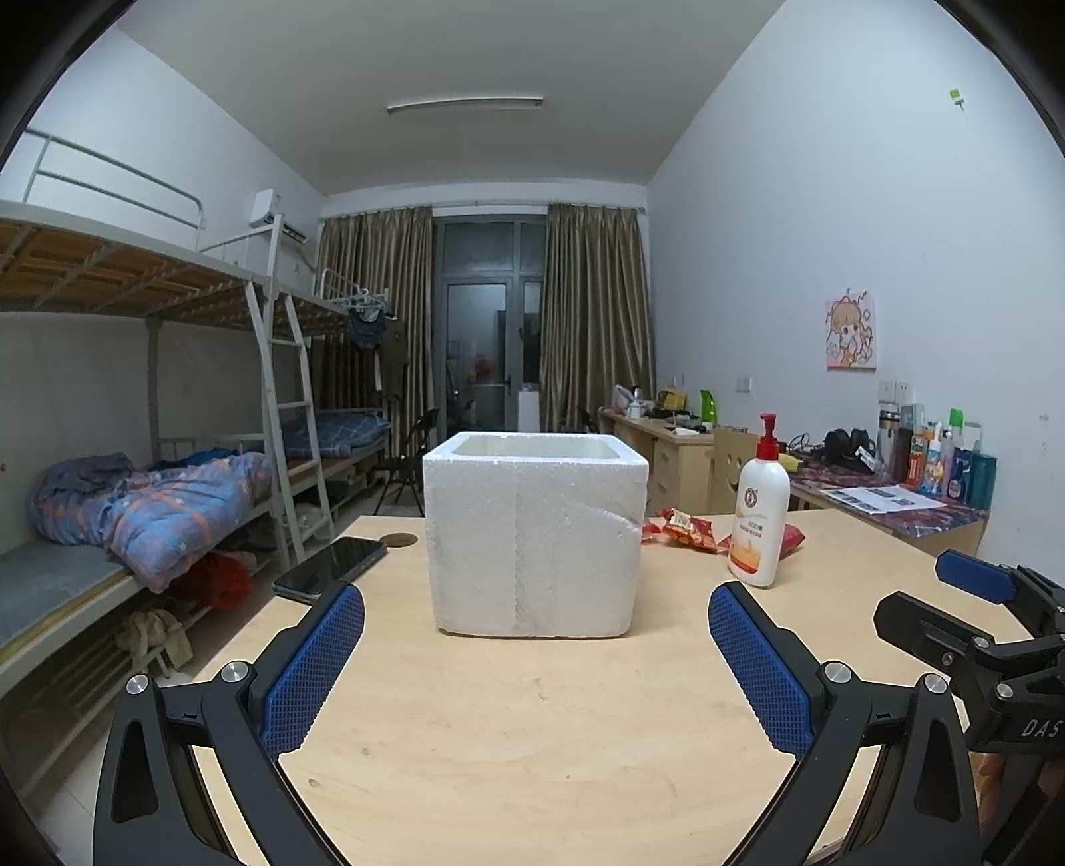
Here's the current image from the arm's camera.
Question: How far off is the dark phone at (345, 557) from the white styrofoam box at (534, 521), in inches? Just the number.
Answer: 11.0

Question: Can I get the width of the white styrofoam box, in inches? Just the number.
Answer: 6.6

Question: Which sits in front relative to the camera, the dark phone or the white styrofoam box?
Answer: white styrofoam box

